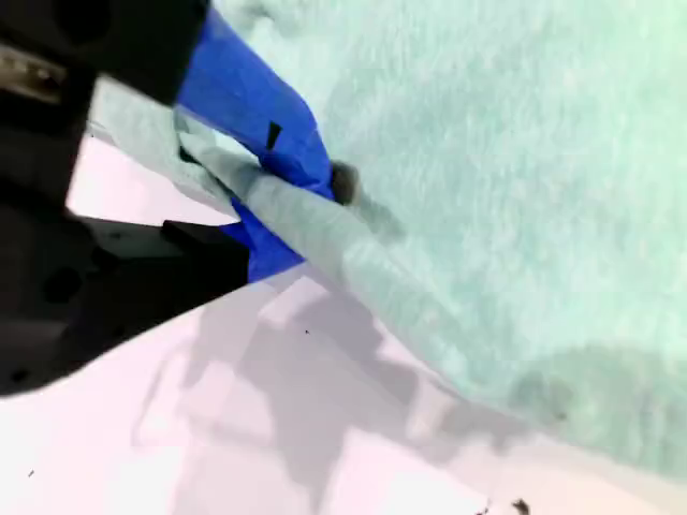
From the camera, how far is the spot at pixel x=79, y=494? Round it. 6 inches
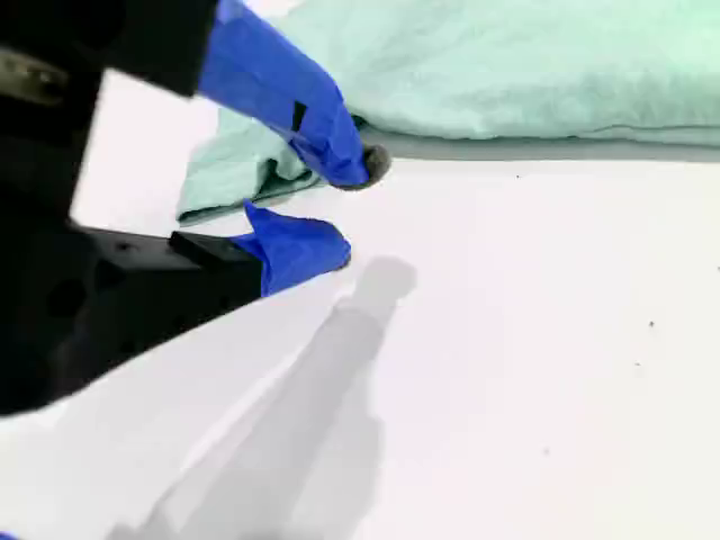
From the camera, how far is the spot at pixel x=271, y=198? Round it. 8 inches
